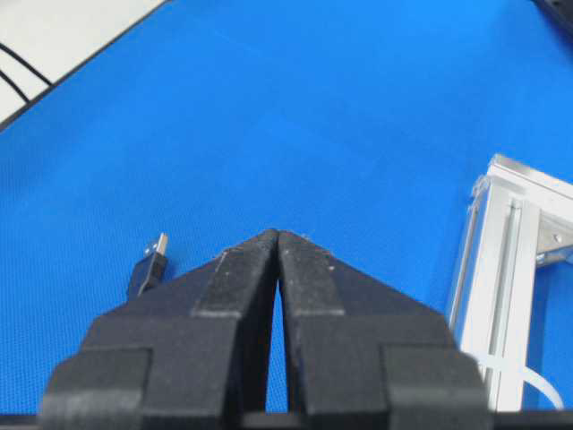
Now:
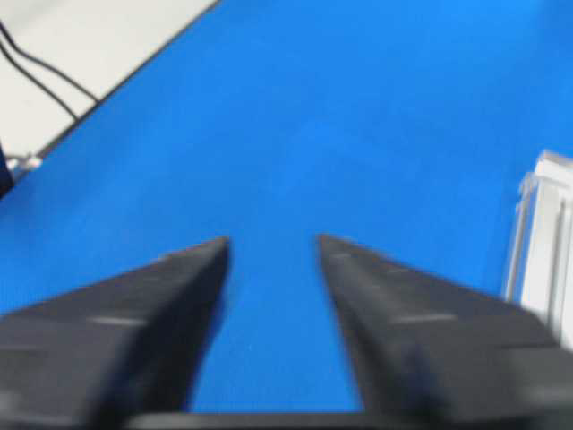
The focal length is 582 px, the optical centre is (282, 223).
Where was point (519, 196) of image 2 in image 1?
[471, 198]
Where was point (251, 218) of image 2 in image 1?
[206, 210]
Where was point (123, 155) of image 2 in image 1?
[77, 143]
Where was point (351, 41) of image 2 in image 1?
[314, 40]
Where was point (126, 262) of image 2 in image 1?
[76, 250]
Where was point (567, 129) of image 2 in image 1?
[519, 135]
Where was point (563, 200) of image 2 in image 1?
[513, 202]
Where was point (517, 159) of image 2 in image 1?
[471, 162]
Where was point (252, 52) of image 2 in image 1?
[214, 46]
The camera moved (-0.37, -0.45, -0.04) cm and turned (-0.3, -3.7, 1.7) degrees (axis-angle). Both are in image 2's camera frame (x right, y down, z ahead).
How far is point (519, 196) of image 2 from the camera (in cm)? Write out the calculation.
Same point in image 1: (471, 198)
Lens distortion: small
Without the rotation = (471, 198) rotated by (0.3, 3.7, -1.7) degrees = (513, 188)
Disparity in y = 188 - 196 = -8 px, too small to triangulate
Depth by eye ≈ 33.1 cm
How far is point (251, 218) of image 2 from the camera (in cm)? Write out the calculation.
Same point in image 1: (206, 210)
Lens distortion: small
Without the rotation = (206, 210) rotated by (0.3, 3.7, -1.7) degrees = (244, 209)
Disparity in y = 209 - 218 = -9 px, too small to triangulate
Depth by eye ≈ 29.6 cm
